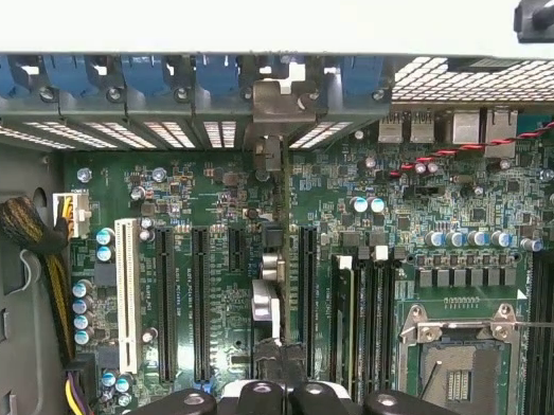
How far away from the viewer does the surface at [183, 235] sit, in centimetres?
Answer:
I'd estimate 23.7 centimetres.
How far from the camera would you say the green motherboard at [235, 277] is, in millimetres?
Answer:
241 millimetres from the camera.
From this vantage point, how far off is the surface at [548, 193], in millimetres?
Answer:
Depth: 260 millimetres.
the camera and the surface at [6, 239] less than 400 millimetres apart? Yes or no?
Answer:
yes
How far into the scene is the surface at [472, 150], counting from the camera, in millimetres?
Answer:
Close to 234 millimetres.
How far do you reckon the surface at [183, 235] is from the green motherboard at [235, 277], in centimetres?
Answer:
3.9 centimetres
